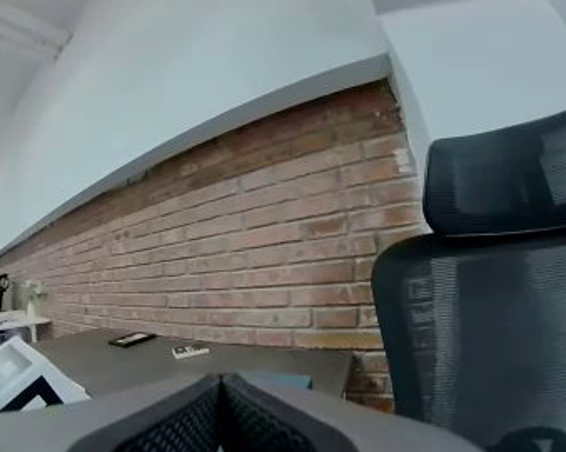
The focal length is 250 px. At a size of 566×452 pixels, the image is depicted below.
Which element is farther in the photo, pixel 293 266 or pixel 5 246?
pixel 5 246

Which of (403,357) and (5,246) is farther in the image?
(5,246)

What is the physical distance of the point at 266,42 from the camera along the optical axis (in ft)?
2.030

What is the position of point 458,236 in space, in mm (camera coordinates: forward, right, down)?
(336, 247, 9)

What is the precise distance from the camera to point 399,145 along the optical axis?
620 mm

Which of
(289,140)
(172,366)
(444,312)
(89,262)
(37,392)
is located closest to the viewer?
(37,392)

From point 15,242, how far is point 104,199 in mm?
1633

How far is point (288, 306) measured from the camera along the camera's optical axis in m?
0.685

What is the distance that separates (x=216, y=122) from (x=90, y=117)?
0.799m

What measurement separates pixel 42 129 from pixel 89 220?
994mm

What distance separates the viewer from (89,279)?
1.074 meters

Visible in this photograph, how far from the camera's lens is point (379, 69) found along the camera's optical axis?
562mm

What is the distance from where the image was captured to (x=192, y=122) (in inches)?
27.40

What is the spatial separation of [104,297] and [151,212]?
550mm

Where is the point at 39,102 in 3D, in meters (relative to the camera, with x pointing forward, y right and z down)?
(1.395, -1.929, -1.118)

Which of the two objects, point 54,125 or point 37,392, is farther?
point 54,125

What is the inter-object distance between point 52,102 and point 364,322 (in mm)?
2215

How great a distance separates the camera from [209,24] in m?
0.703

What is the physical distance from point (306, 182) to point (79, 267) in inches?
52.23

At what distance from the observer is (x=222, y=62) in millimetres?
669

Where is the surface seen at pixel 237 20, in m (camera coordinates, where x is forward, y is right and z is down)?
(0.658, -0.104, -0.627)

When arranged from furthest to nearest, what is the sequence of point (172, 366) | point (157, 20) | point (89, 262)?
point (89, 262)
point (157, 20)
point (172, 366)

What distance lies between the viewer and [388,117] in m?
0.632
